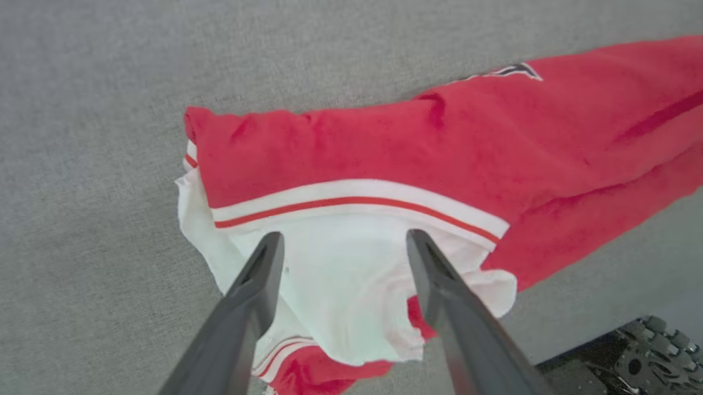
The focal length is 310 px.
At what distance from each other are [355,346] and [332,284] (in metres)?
0.03

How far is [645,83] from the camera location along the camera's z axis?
7.24 inches

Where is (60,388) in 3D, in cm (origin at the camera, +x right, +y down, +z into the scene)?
(-15.7, 10.4, 15.9)

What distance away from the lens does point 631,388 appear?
1.385 feet

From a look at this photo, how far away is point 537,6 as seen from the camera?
18.7 centimetres

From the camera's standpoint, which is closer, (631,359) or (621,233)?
(621,233)

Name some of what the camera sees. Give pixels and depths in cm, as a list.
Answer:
- white sleeve [343,277]: 15.4 cm

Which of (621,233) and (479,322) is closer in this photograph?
(479,322)

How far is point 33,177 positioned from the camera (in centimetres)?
16.1

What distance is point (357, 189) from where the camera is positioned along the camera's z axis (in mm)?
156

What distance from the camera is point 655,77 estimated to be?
0.605 feet

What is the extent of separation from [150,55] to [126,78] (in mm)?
19

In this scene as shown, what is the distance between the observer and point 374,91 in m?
0.18

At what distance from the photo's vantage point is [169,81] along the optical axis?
16.8 cm

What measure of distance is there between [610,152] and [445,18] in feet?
0.42

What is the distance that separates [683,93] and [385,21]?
0.20 m

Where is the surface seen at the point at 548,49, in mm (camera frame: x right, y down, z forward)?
(121, -91, 186)

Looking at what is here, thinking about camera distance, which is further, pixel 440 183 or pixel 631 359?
pixel 631 359
